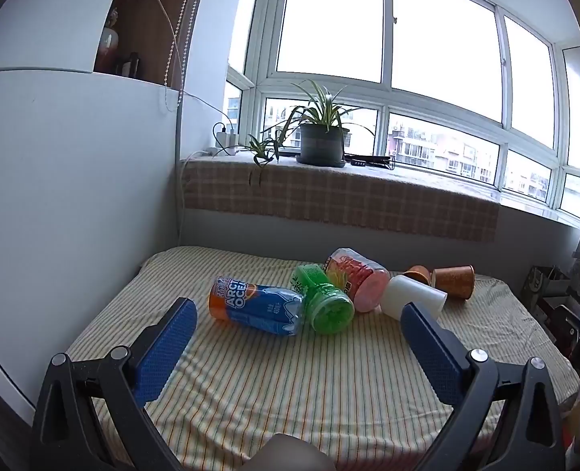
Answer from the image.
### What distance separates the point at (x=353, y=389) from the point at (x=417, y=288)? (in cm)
18.0 cm

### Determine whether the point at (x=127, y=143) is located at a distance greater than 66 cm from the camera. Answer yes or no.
No

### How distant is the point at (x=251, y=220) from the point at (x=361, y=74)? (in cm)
108.0 cm

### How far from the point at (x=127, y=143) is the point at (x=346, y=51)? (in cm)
123.3 cm

